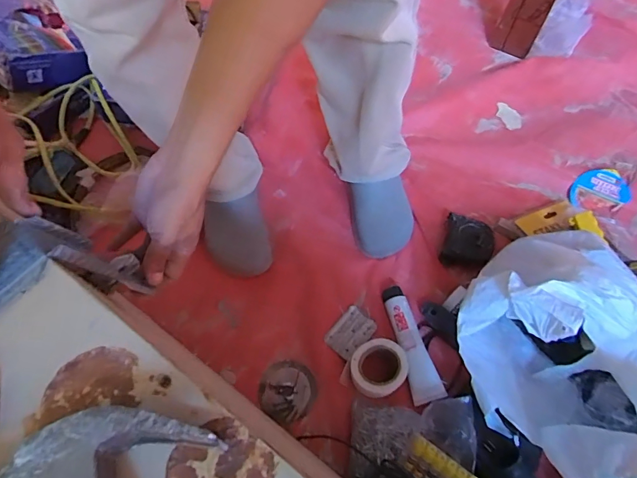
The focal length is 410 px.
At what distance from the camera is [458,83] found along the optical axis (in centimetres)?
86.7

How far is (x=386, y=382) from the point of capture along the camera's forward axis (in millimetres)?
575

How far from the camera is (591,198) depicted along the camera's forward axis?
0.768 m

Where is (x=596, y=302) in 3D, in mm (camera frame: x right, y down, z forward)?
(318, 72, 474)

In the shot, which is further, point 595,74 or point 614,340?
point 595,74

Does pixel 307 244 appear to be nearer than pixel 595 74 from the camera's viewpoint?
Yes

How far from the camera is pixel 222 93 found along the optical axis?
339 mm

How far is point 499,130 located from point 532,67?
180 millimetres

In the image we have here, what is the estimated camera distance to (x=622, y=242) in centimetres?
71.5

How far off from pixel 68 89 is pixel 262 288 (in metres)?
0.534

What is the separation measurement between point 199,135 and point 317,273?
1.297 feet

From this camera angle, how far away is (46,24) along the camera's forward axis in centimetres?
87.6

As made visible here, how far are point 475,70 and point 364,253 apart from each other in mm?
497

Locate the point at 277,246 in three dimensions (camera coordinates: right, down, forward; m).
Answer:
(-0.072, 0.013, 0.734)

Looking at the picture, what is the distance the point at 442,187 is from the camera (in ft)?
2.514

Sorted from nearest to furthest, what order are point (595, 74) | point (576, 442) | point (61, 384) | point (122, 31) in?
point (61, 384) < point (122, 31) < point (576, 442) < point (595, 74)

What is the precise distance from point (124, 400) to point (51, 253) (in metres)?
0.115

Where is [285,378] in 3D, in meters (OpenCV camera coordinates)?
(-0.050, 0.210, 0.626)

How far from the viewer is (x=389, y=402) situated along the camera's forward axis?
1.939ft

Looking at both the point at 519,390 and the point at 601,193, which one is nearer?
the point at 519,390

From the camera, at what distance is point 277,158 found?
78.9cm

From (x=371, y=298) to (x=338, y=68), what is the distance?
35.6 centimetres

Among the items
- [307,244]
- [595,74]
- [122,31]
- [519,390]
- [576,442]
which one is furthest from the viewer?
[595,74]
